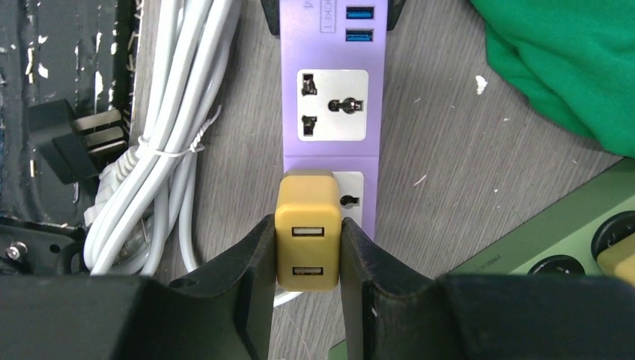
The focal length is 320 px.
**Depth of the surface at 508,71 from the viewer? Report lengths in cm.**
Approx. 17.5 centimetres

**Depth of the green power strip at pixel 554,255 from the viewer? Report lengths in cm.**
Approx. 18.7 centimetres

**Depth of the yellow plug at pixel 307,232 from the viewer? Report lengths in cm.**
Approx. 12.6 centimetres

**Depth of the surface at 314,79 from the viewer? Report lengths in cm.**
Approx. 15.3 centimetres

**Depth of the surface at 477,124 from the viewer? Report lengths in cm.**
Approx. 19.2 centimetres

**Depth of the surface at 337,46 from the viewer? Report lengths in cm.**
Approx. 15.1 centimetres

